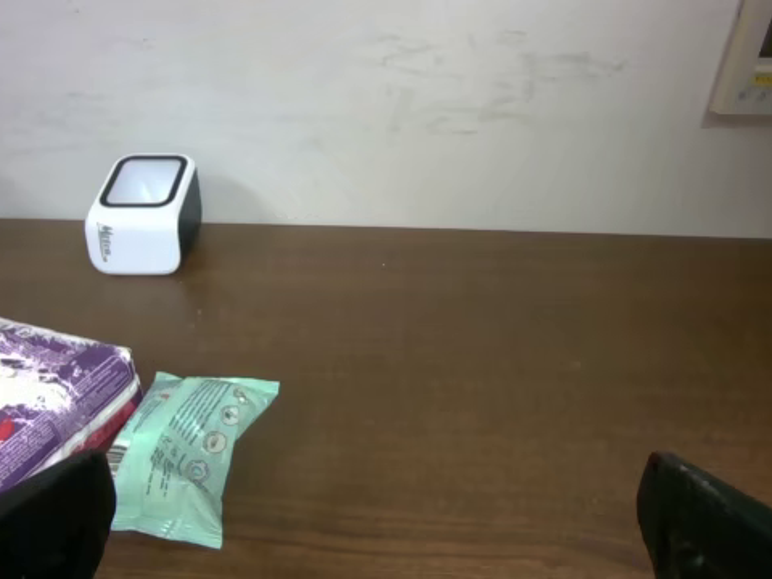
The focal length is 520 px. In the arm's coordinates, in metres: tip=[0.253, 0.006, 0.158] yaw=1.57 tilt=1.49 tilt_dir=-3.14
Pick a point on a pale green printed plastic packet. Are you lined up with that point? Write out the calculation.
Pale green printed plastic packet: at (169, 455)
Spot straight below the gripper: below the image
Gap right in the image ≈ -0.102 m
Gap up in the image ≈ 0.120 m
Image right, in the arm's axes = (cos(yaw), sin(yaw)) = (cos(1.57), sin(1.57)) = (0.001, 1.000)
Image up, in the arm's axes = (-sin(yaw), cos(yaw)) = (-1.000, 0.001)
Move = gap right × image right + gap up × image up = -0.102 × (0.001, 1.000) + 0.120 × (-1.000, 0.001) = (-0.120, -0.102) m
New position = tip + move = (0.253, 0.006) + (-0.120, -0.102) = (0.133, -0.096) m
Distance to move = √((-0.120)² + (-0.102)²) = 0.157 m
Lined up (within 0.02 m)? 0.157 ≥ 0.02, so no
